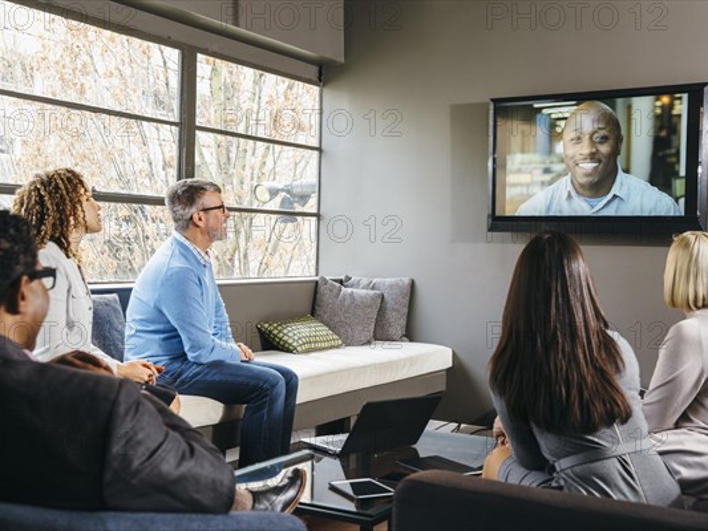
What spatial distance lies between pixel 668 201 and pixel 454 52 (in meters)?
1.58

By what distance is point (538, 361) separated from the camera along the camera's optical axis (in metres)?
1.94

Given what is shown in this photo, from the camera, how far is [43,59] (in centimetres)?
388

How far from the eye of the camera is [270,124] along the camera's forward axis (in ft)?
17.4

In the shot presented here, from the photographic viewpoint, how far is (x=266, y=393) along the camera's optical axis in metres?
3.59

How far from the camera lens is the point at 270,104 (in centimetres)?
531

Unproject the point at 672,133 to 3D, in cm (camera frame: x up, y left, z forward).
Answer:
(68, -164, 445)

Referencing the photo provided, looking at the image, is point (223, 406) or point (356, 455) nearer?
point (356, 455)

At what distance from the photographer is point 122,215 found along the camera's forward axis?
4.32 m

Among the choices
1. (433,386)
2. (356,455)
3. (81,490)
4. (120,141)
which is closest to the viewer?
(81,490)

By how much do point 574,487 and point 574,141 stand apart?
3063 mm

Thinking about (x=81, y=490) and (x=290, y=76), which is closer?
(x=81, y=490)

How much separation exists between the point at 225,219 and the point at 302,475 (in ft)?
6.45

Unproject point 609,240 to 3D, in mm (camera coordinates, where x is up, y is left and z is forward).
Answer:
(134, -1394, 4732)

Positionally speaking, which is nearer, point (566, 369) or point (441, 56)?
point (566, 369)

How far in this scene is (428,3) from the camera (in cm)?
529

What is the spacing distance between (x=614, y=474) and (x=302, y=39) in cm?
388

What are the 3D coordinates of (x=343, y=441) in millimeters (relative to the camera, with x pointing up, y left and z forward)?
(-650, 39, 3191)

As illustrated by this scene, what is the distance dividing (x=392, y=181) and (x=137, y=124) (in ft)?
5.66

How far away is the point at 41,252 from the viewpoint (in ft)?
9.26

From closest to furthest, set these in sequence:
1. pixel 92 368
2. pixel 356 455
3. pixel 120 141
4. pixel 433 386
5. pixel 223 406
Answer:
pixel 92 368
pixel 356 455
pixel 223 406
pixel 120 141
pixel 433 386

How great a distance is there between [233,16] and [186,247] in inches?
65.3

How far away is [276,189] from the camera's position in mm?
5385
